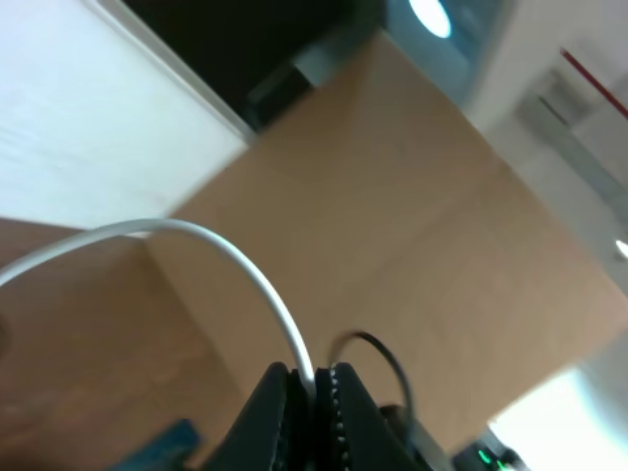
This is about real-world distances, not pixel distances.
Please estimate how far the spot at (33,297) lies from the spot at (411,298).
70.0 centimeters.
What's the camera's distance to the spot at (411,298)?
92.8 centimeters.
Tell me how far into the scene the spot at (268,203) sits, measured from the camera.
99.9 centimeters.
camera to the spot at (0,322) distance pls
54.5 centimeters.
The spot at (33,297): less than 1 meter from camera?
Yes.
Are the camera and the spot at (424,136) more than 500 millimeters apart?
Yes.
